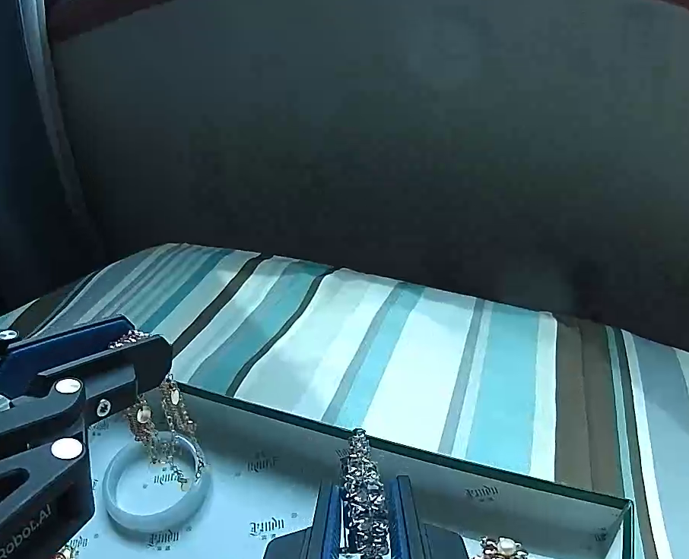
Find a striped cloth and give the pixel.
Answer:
(436, 358)

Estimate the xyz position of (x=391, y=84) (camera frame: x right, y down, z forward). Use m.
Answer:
(0.057, -0.259, 0.574)

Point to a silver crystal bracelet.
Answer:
(367, 506)

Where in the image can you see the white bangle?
(157, 487)

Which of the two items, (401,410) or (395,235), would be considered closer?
(401,410)

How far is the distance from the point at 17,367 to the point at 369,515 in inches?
4.29

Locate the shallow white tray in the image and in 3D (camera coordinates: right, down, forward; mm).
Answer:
(481, 491), at (69, 104, 208)

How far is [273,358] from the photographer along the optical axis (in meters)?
0.341

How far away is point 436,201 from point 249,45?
0.352 meters

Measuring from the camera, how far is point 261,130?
67.2cm

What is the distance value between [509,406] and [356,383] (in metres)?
0.106

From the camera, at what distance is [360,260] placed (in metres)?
0.728

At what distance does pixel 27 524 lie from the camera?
2.26 inches

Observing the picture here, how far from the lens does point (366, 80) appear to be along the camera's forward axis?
22.90 inches

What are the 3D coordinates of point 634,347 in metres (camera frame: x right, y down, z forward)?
(0.255, 0.048, 0.352)

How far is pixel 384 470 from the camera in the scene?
22.5cm

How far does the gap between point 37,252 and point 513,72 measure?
80.9 cm

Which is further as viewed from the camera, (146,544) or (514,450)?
(514,450)

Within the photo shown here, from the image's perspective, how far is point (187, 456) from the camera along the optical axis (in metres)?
0.257

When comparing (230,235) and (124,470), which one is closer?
(124,470)

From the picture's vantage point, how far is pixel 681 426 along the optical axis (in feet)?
0.896
